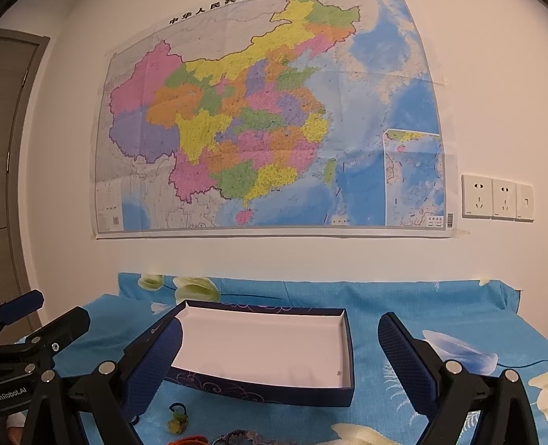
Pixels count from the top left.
[request] Is the spot at (258, 254) nearer to the camera than the spot at (248, 338), or the other way round?
[reply] the spot at (248, 338)
[request] Does the spot at (287, 250) appear closer to the camera than the spot at (330, 370) in this picture? Return a boolean.
[reply] false
[request] What distance is the spot at (324, 428) from the camera at?
[reply] 0.166 meters
[request] Can you see whether the spot at (262, 440) or the spot at (269, 186) is farther from the camera?
[reply] the spot at (269, 186)
